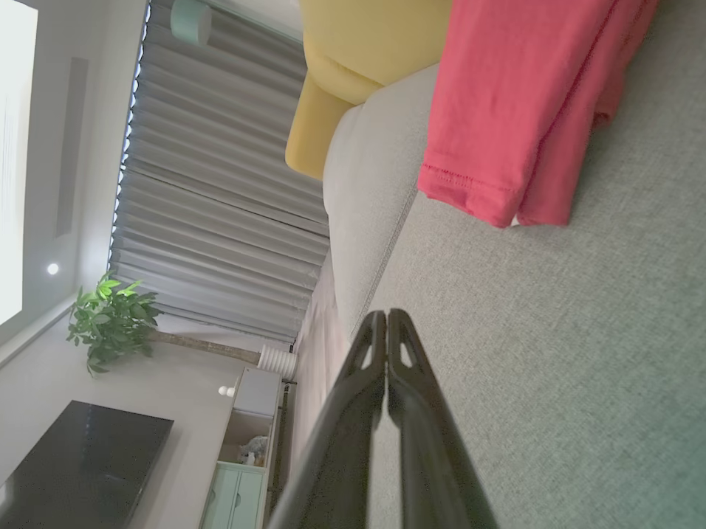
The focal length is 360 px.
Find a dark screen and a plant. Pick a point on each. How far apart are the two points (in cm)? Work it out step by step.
Dark screen: at (80, 470), depth: about 214.8 cm
Plant: at (105, 318), depth: about 279.6 cm
Gap in the image plane: about 94.2 cm
Depth gap = 279.6 - 214.8 = 64.8 cm
Total distance = sqrt(gap in the image plane^2 + depth gap^2) = sqrt(94.2^2 + 64.8^2) = 114.3 cm
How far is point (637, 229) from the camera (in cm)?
13.8
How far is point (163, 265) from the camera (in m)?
3.689
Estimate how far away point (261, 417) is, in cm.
276.1
